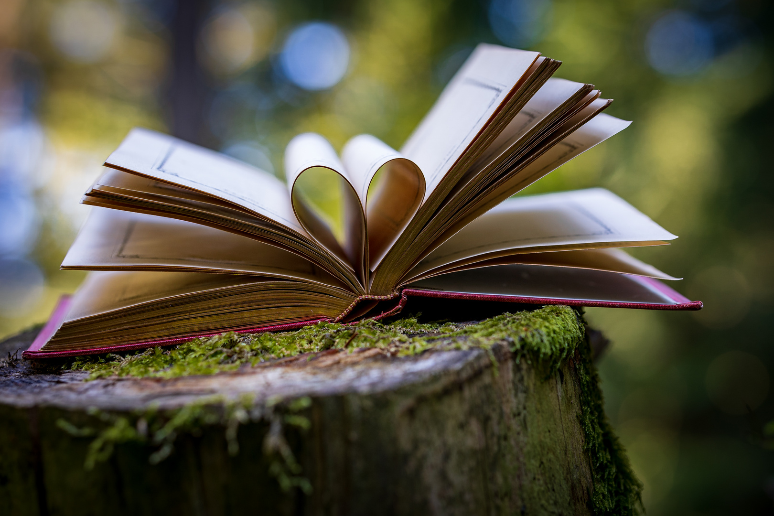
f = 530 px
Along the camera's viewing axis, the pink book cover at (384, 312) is 9 inches out.
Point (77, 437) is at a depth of 6 inches.
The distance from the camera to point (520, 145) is 8 inches.
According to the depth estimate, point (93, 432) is 6 inches from the camera.
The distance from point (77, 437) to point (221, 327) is 3 inches.
